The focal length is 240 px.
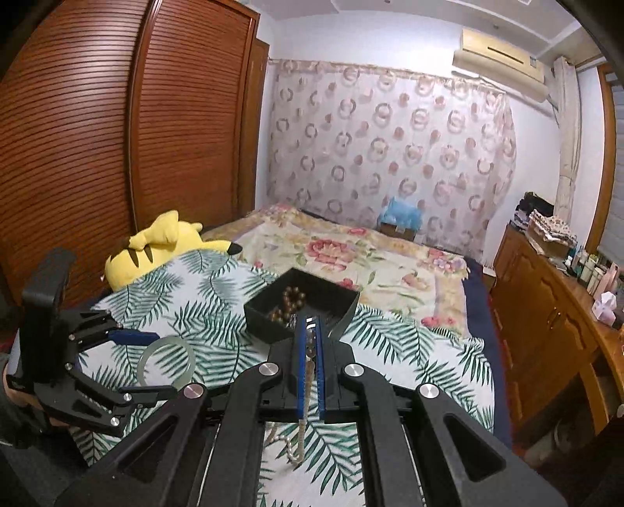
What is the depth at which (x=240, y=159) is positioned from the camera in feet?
4.48

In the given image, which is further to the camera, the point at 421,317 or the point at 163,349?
the point at 421,317

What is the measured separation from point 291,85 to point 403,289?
2.11m

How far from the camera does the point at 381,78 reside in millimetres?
1546

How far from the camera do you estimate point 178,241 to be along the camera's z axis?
0.75m

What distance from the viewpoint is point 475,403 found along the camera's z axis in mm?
243

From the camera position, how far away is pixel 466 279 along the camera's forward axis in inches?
43.96

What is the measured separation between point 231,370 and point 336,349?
0.25m

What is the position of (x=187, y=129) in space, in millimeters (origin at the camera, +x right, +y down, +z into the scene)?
(-599, -649, 923)

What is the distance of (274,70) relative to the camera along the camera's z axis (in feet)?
6.02

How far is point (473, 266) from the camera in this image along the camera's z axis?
3.994 feet

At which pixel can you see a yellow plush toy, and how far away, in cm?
(155, 245), 70.5 cm

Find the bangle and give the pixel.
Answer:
[168, 362]

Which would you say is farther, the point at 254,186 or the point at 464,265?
the point at 254,186

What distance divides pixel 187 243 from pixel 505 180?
89.43 inches

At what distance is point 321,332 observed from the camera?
0.10m

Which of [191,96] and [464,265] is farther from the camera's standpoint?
[464,265]

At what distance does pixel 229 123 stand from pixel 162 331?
1.27m

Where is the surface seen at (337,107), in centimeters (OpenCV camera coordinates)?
(23.9, -139.6, 181.2)
